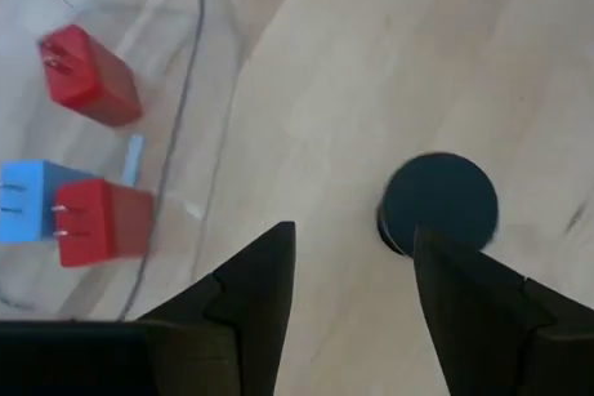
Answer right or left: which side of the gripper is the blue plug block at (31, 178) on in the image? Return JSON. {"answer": "left"}
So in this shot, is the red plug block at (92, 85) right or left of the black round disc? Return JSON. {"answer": "left"}
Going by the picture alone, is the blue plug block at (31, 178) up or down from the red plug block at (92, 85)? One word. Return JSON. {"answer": "down"}
